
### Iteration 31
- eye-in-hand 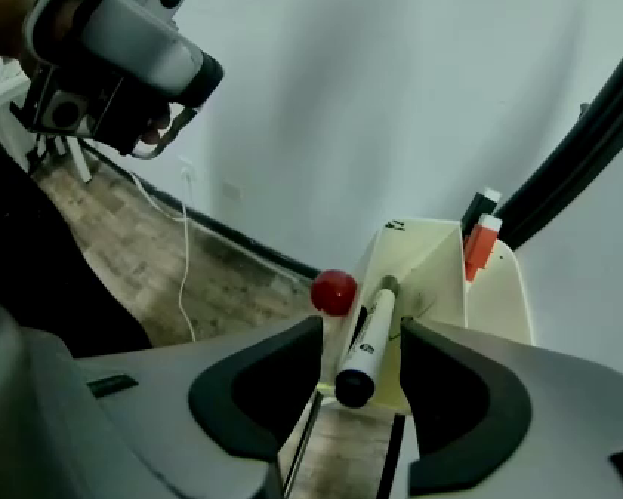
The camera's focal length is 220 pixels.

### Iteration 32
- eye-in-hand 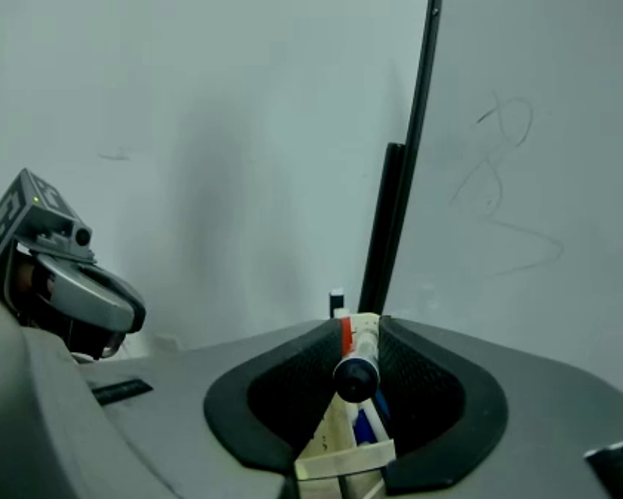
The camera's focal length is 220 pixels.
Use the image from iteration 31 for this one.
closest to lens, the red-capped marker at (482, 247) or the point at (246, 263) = the red-capped marker at (482, 247)
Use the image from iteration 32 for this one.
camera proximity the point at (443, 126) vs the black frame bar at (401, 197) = the point at (443, 126)
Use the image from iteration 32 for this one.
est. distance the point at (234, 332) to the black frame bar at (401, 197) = 76.0 cm
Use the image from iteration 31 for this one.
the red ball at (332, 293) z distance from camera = 14.1 cm
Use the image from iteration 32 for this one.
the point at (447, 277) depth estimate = 11.4 cm
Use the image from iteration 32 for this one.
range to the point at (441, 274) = 12.0 cm
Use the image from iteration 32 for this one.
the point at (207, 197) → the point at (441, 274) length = 58.4 cm
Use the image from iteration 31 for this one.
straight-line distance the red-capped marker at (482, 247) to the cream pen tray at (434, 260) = 4.1 cm
